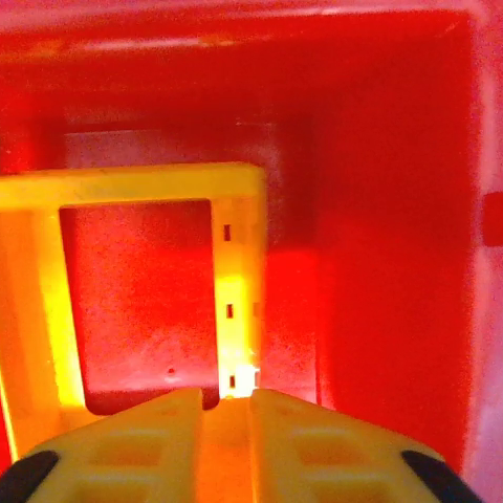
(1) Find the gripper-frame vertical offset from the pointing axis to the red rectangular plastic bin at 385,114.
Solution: Up by 63 mm.
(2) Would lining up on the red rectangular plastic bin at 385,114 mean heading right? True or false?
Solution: true
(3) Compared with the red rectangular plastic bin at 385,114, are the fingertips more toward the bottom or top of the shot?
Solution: Bottom.
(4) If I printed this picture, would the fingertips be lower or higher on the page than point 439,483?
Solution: Higher.
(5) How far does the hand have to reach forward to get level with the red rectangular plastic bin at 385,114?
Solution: About 8 mm.
